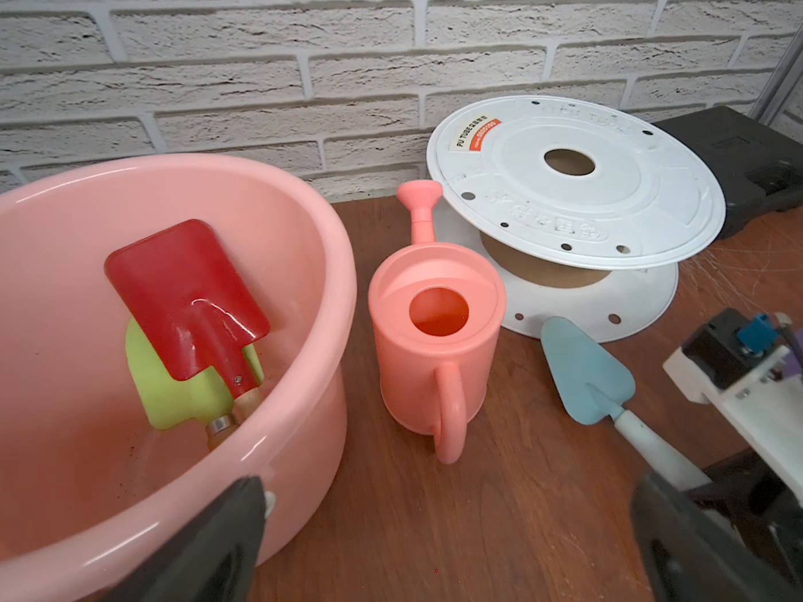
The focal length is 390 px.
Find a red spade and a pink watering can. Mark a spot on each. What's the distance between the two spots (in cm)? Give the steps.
Red spade: at (187, 297), depth ≈ 25.1 cm
Pink watering can: at (430, 343), depth ≈ 23.8 cm
Gap in the image plane ≈ 16.1 cm
Depth gap = 25.1 - 23.8 = 1.3 cm
Distance = sqrt(gap in the image plane^2 + depth gap^2) = sqrt(16.1^2 + 1.3^2) = 16.2 cm
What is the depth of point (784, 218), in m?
0.53
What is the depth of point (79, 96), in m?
0.39
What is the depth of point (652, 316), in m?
0.40
